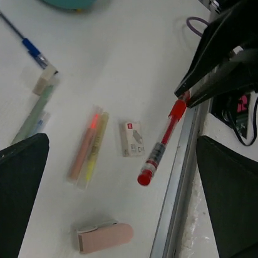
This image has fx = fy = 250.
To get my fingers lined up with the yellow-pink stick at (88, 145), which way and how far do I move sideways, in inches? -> left: 2.1
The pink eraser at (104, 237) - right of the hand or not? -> No
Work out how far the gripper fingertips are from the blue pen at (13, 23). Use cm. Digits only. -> 29.9
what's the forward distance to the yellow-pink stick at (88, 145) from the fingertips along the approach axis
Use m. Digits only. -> 0.102
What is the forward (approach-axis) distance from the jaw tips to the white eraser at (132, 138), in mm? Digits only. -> 128
